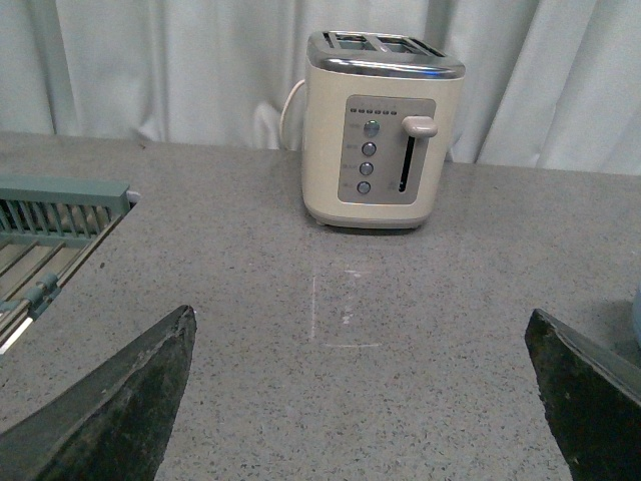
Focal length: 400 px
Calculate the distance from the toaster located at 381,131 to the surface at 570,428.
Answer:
338mm
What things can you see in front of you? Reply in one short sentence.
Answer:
I can see a cream toaster, part of a grey-green slatted rack and the edge of a blue object on a speckled grey surface.
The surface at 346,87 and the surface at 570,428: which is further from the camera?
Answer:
The surface at 346,87
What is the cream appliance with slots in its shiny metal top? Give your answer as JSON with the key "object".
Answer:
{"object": "toaster"}
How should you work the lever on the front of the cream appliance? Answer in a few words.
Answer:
Press it gently straight down.
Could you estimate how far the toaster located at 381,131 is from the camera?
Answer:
385mm
